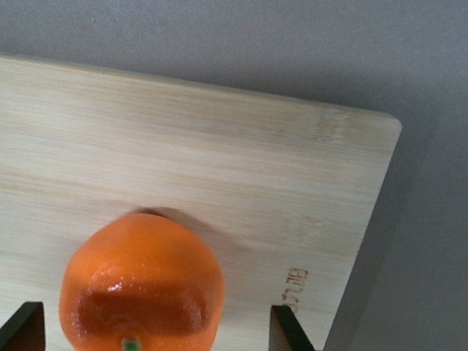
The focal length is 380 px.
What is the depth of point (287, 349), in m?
0.12
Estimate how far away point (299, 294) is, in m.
0.21
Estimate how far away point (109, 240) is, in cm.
17.0
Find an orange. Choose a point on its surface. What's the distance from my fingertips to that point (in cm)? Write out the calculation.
Where the fingertips would meet: pixel (157, 326), depth ≈ 16.4 cm
Orange: pixel (142, 295), depth ≈ 15.5 cm
Ahead = object depth - fingertip depth = 15.5 - 16.4 = -0.9 cm
Right of the fingertips ≈ -0.6 cm
Down from the fingertips ≈ -1.6 cm
Distance = sqrt(ahead^2 + right^2 + down^2) = sqrt((-0.9)^2 + (-0.6)^2 + (-1.6)^2) = 1.9 cm
